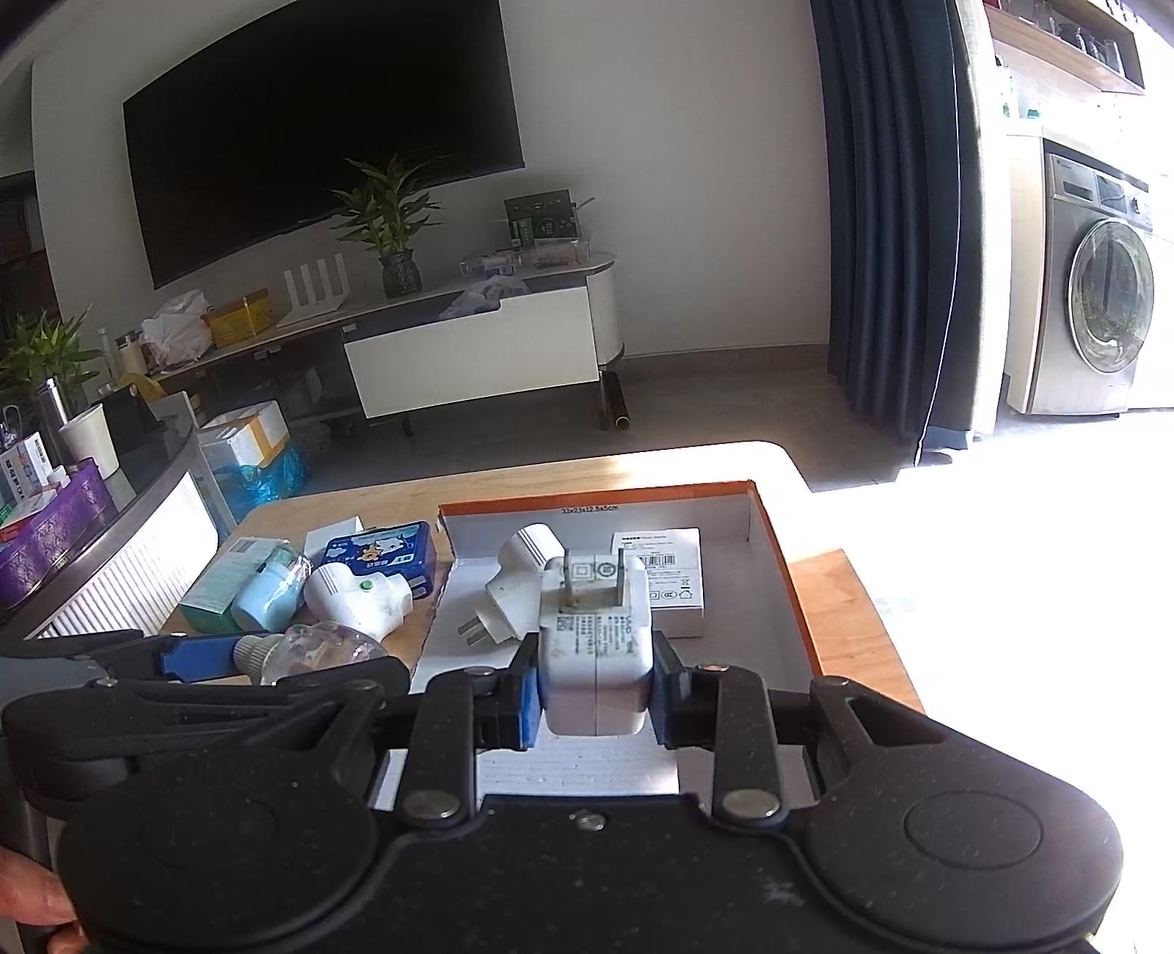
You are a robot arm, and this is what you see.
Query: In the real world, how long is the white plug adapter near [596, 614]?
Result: 4.1cm
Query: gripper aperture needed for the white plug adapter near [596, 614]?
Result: 2.3cm
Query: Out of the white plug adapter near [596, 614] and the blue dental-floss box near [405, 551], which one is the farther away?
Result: The blue dental-floss box
